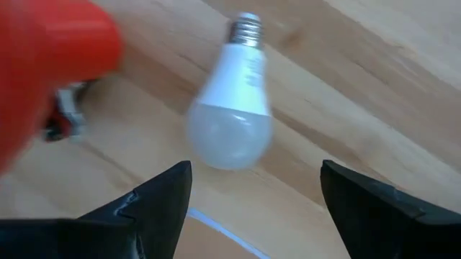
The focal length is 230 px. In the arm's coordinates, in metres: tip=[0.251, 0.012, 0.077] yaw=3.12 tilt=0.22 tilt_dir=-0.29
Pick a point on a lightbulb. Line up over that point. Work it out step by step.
Lightbulb: at (232, 111)
Spot straight below the gripper: (266, 137)
Offset right in the picture ≈ -0.021 m
Offset up in the picture ≈ 0.018 m
Picture right, in the arm's axes = (cos(yaw), sin(yaw)) = (cos(3.12), sin(3.12)) = (-1.000, 0.022)
Picture up, in the arm's axes = (-sin(yaw), cos(yaw)) = (-0.022, -1.000)
Move = offset right × picture right + offset up × picture up = -0.021 × (-1.000, 0.022) + 0.018 × (-0.022, -1.000) = (0.021, -0.018) m
New position = tip + move = (0.251, 0.012) + (0.021, -0.018) = (0.272, -0.006) m
Distance to move = √(0.021² + (-0.018)²) = 0.028 m
Lined up to begin with (within 0.02 m)? 0.028 ≥ 0.02, so no
